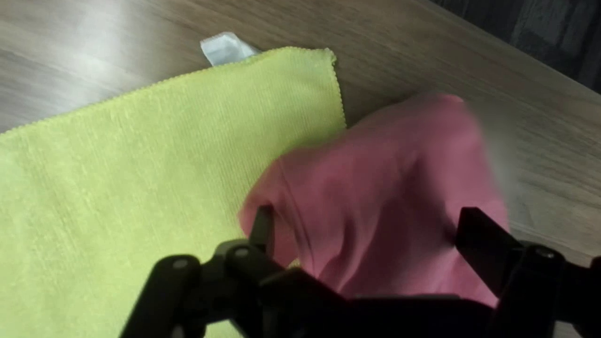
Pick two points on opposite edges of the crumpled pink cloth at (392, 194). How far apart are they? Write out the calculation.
True size ≈ 13.4 cm
Endpoints: (254, 186), (503, 202)
Apparent size = √((503 - 254)² + (202 - 186)²) = 250 px
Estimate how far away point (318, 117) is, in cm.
19.8
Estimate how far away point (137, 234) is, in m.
0.183
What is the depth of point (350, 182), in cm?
16.0
